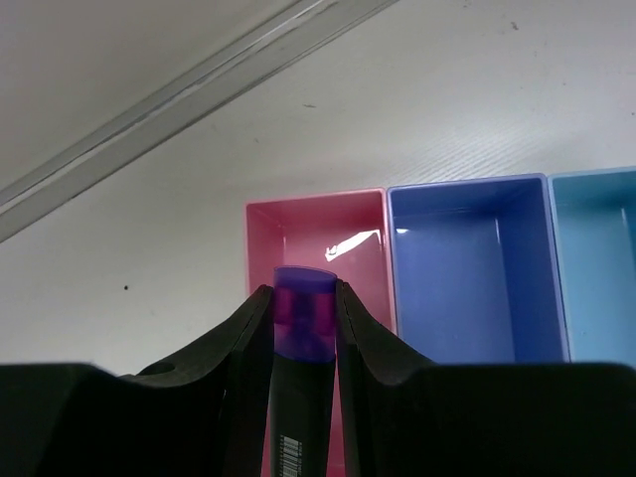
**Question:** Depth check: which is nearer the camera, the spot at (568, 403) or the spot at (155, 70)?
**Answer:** The spot at (568, 403).

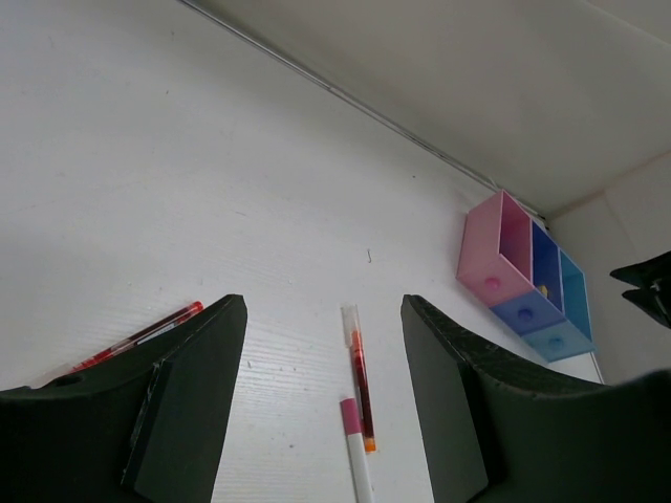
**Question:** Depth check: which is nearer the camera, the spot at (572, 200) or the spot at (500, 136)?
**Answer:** The spot at (500, 136).

